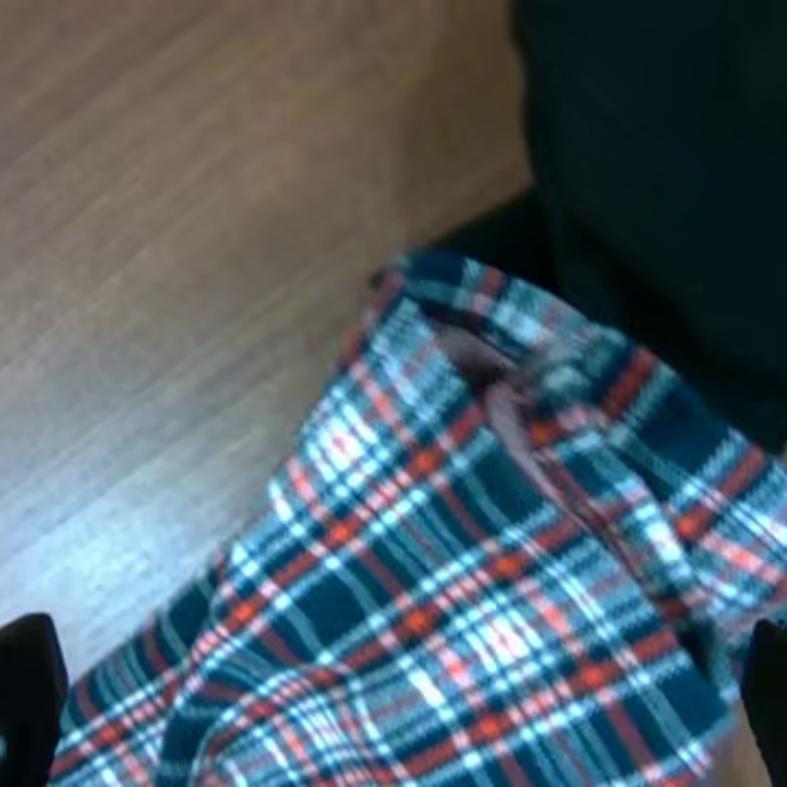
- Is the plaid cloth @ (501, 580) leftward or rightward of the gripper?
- The plaid cloth @ (501, 580)? right.
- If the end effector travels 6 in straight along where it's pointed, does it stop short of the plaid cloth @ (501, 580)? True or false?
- false
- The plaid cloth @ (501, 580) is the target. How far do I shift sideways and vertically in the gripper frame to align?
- It's 0.9 in to the right and 2.2 in down in the gripper's frame.
